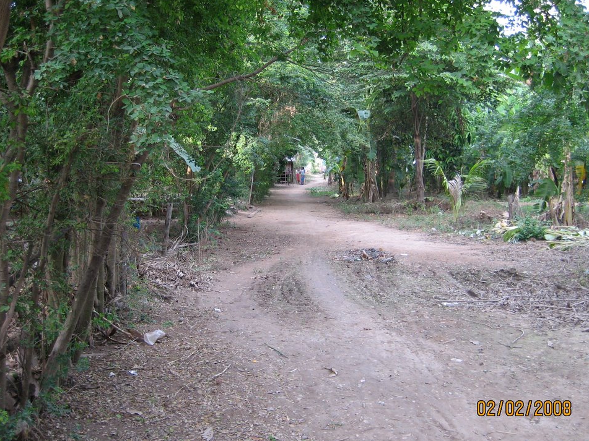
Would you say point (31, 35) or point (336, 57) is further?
point (336, 57)

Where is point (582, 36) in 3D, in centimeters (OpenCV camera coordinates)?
(295, -189, 513)

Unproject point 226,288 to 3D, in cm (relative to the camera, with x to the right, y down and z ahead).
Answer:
(-130, 131, 960)

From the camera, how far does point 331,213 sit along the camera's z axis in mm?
22076

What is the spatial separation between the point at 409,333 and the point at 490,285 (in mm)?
2766

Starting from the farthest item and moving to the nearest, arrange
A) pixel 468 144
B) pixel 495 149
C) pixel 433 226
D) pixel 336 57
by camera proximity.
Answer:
pixel 468 144 > pixel 495 149 > pixel 433 226 > pixel 336 57

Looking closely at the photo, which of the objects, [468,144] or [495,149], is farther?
[468,144]

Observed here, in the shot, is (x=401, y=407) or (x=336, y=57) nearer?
(x=401, y=407)

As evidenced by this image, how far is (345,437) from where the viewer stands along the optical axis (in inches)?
171

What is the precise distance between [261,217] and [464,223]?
807 centimetres

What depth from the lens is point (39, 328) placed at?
394 centimetres

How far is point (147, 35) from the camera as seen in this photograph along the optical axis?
3.58 m

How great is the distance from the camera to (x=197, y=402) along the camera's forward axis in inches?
198

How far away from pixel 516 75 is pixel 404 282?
14.2 ft

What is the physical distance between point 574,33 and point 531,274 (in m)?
5.16

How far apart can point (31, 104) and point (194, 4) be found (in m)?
2.33

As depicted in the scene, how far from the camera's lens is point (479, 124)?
24.9 meters

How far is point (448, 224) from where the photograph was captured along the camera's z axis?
1605 cm

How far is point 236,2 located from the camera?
5.11m

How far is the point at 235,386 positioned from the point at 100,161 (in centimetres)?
284

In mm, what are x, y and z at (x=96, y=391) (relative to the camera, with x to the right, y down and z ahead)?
(-2027, 1749, 5129)

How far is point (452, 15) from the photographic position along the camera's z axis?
4849mm

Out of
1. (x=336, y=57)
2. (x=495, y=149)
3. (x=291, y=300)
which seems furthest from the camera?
(x=495, y=149)
